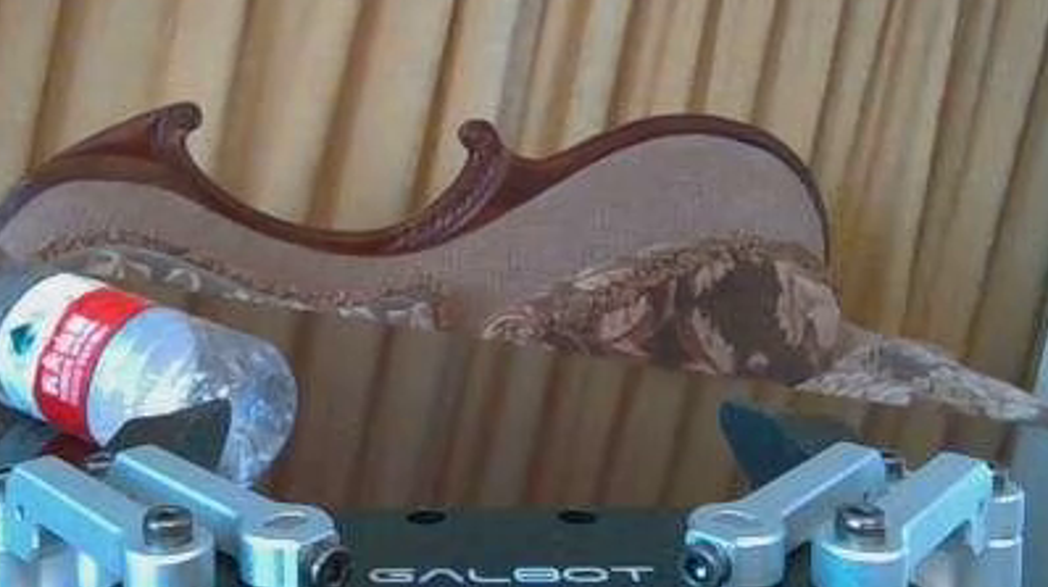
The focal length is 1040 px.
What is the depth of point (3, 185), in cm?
233.1
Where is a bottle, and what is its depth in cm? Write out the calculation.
Position in the image: (67, 348)
Edge pixels: (69, 429), (119, 290)
Apparent span = √((119 − 69)² + (429 − 290)²) = 148 px
True span ≈ 5.9 cm
Distance from the camera = focal length × true span ÷ apparent span = 1040 × 5.9 ÷ 148 = 41.5 cm
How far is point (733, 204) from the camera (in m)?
2.072
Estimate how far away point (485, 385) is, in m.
0.663
